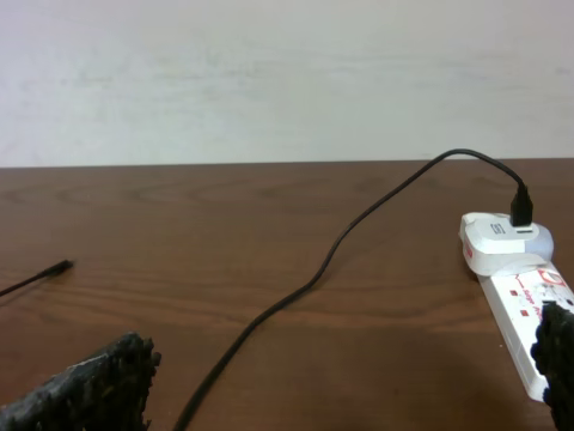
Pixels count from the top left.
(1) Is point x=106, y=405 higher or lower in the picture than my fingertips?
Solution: lower
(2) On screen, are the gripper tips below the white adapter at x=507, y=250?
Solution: yes
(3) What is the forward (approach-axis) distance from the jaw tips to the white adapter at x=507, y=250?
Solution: approximately 0.201 metres
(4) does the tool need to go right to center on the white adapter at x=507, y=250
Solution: yes
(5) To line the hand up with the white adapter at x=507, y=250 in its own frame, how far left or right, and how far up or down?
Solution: 0.144 metres right, 0.086 metres down
